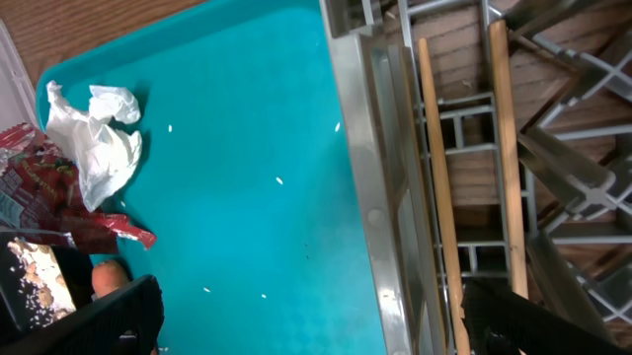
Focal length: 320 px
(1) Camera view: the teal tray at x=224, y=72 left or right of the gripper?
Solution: For alignment with the teal tray, the direction of travel is left.
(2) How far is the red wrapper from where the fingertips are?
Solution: Distance from the claw tips to the red wrapper is estimated at 24.9 cm.
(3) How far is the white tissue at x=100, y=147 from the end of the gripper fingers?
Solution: The white tissue at x=100, y=147 is located 22.7 cm from the end effector's fingertips.
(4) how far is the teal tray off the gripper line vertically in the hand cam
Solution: In the eye-in-hand camera, the up/down gap between the gripper's aim and the teal tray is 4.5 cm up.
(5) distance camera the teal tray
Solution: Relative to the camera, the teal tray sits at a depth of 21.7 cm.
